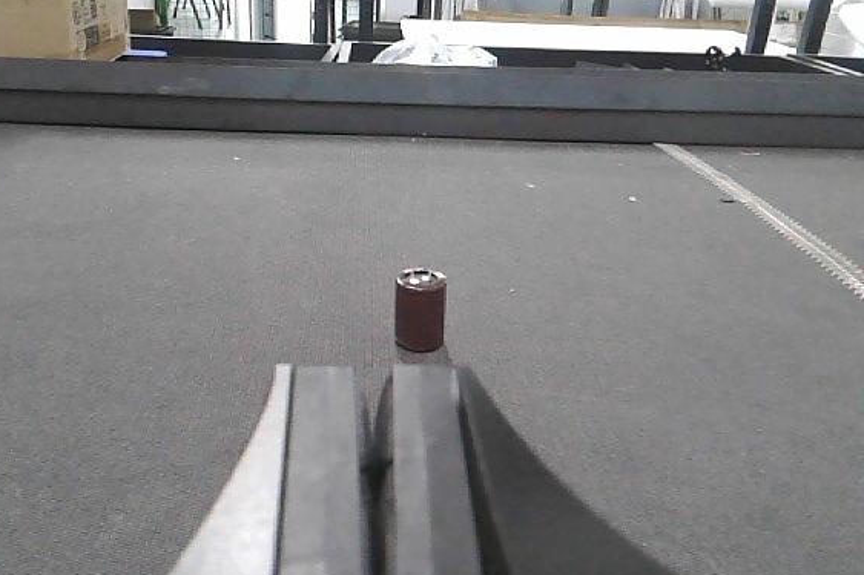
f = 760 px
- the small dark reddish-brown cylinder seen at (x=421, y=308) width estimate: 31 millimeters
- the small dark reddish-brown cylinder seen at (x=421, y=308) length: 51 millimeters
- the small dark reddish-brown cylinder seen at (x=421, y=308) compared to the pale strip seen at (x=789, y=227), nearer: The small dark reddish-brown cylinder
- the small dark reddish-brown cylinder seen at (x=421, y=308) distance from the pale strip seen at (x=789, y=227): 395 millimeters
